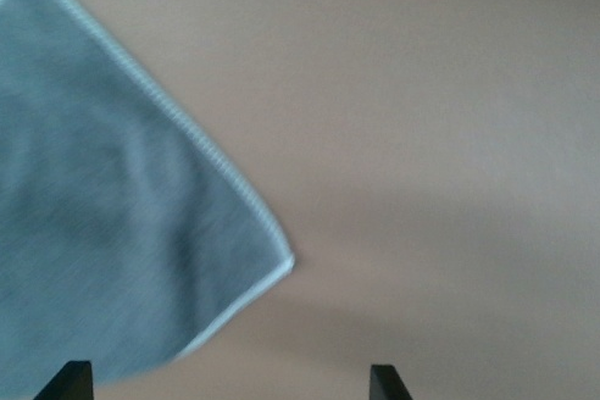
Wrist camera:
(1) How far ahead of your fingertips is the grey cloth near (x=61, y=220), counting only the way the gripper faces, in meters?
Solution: 0.143 m
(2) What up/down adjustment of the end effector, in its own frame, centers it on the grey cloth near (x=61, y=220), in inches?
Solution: Up 1.3 in
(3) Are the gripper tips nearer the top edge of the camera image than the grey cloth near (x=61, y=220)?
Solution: No
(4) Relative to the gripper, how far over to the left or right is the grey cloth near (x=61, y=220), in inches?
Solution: Left 4.7 in
